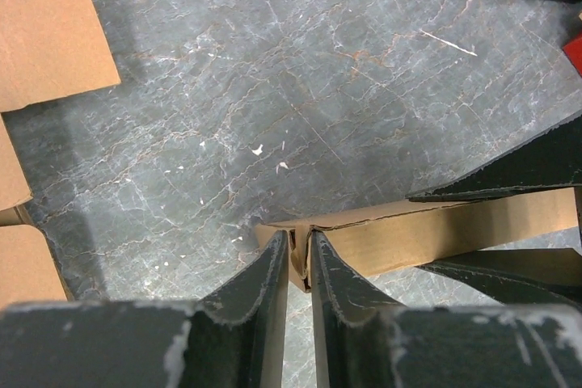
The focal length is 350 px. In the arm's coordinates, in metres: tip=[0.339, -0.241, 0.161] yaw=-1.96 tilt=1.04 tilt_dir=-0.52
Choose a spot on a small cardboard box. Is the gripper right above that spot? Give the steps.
Small cardboard box: pixel (31, 50)
Where the gripper would land: (260, 242)
Gap right in the image ≈ -0.150 m
Gap up in the image ≈ 0.118 m
Image right, in the arm's axes = (cos(yaw), sin(yaw)) = (cos(-1.96), sin(-1.96)) = (-0.379, -0.925)
Image up, in the arm's axes = (-sin(yaw), cos(yaw)) = (0.925, -0.379)
Move = gap right * image right + gap up * image up = -0.150 * (-0.379, -0.925) + 0.118 * (0.925, -0.379) = (0.166, 0.094) m
Goal = tip + move = (0.339, -0.241) + (0.166, 0.094) = (0.505, -0.147) m
Distance to move = sqrt(0.166^2 + 0.094^2) = 0.191 m
Lined up (within 0.02 m)? 0.191 >= 0.02, so no
